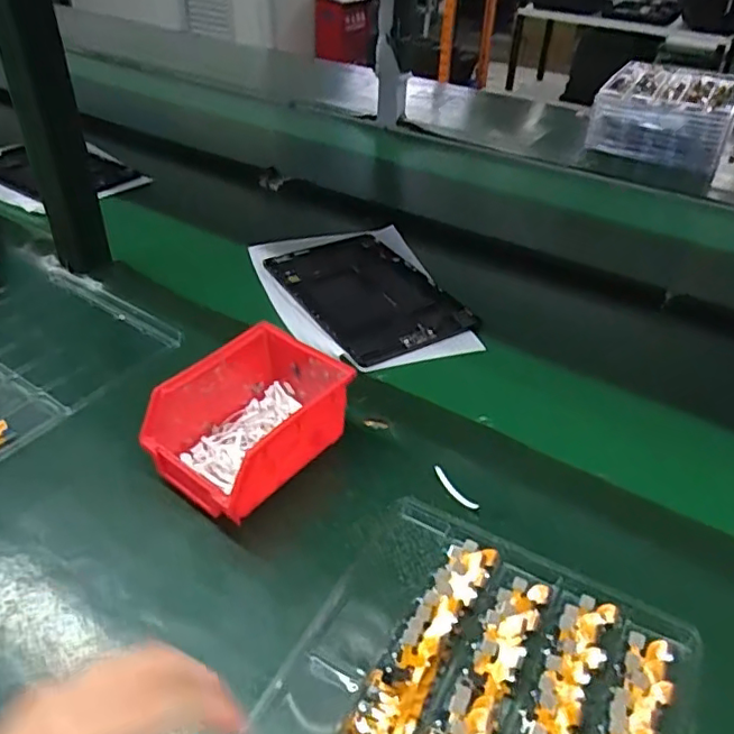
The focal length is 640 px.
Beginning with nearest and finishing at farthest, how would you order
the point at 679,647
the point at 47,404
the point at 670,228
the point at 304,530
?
the point at 679,647, the point at 304,530, the point at 47,404, the point at 670,228

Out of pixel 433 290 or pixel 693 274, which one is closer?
pixel 433 290

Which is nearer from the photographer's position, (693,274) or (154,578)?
(154,578)

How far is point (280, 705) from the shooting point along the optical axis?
14.77 inches

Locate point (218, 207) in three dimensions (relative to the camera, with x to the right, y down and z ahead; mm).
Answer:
(-232, -250, 996)

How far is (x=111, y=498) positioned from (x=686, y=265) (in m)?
1.050

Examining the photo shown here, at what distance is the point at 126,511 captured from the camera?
1.615 ft

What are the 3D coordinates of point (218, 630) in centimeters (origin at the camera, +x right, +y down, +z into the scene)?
(-9.6, 17.0, 41.2)

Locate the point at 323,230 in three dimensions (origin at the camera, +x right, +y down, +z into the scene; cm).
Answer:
(-5.9, -18.8, 87.8)

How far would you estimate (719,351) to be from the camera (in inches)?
28.85

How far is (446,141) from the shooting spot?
1.187 metres

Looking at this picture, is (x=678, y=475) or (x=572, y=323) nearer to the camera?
(x=678, y=475)

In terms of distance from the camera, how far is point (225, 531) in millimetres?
475

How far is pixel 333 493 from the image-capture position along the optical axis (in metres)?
0.499

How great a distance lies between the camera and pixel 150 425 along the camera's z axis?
498mm

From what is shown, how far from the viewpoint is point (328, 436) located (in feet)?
1.742

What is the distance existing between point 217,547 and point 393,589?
0.131 metres

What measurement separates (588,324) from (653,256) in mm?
439

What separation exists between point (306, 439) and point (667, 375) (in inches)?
19.30

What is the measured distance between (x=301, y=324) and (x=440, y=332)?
15.3cm

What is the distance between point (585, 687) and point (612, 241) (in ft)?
3.018

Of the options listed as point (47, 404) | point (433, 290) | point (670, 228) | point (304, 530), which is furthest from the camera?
point (670, 228)

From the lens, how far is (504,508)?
0.492 m
